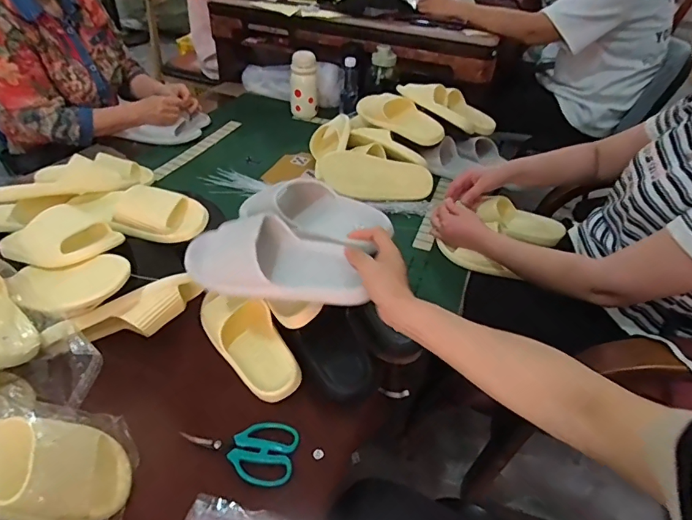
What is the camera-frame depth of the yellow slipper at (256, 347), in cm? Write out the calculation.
Edge pixels: (212, 292), (275, 403)
Real size across the line of sight ≈ 19.6 cm
Size in the image = √((275 − 212)² + (403 − 292)²) = 128 px
Focal length ≈ 460 px
Depth = focal length × real size ÷ size in the image = 460 × 19.6 ÷ 128 = 70.4 cm
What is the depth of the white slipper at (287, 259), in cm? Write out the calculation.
Edge pixels: (184, 260), (360, 277)
Real size across the line of sight ≈ 23.3 cm
Size in the image = √((360 − 184)² + (277 − 260)²) = 177 px
Depth = focal length × real size ÷ size in the image = 460 × 23.3 ÷ 177 = 60.6 cm
